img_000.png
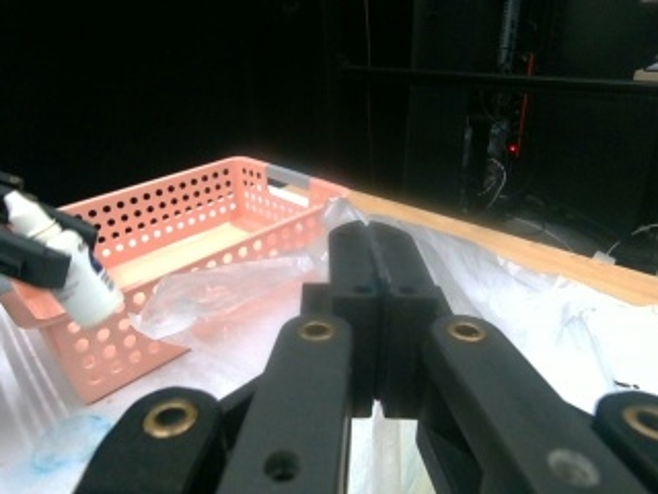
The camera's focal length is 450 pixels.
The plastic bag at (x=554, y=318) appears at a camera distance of 1.2 ft.
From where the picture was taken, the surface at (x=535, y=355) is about 1.1 ft away.
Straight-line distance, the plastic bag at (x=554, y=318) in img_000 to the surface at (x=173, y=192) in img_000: 1.4 ft.
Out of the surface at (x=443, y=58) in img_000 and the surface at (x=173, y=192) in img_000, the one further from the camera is the surface at (x=443, y=58) in img_000.
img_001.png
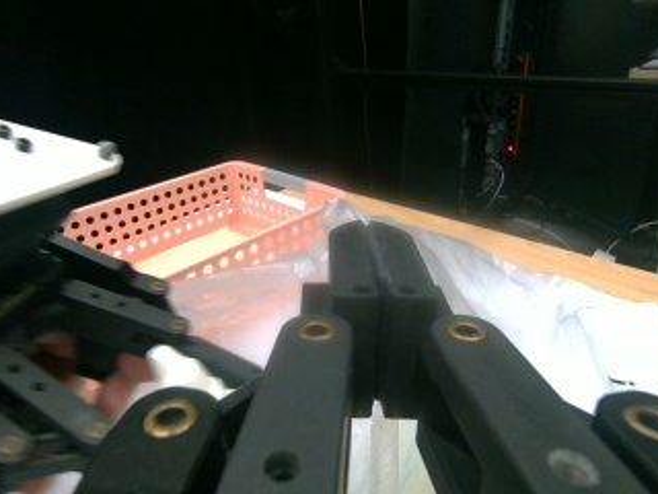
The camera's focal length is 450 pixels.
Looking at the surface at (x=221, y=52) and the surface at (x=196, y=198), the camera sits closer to the surface at (x=196, y=198).
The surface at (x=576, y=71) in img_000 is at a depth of 5.7 ft.
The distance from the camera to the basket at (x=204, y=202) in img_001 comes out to 1.8 ft.
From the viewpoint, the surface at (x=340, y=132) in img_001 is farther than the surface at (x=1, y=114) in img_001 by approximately 2.0 ft.
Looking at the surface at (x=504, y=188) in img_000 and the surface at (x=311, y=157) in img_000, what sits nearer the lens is the surface at (x=311, y=157) in img_000.
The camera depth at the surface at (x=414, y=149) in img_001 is 5.1 ft.
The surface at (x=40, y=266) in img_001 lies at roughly 0.5 ft from the camera.
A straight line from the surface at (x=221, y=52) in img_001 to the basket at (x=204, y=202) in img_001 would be 3.0 ft long.
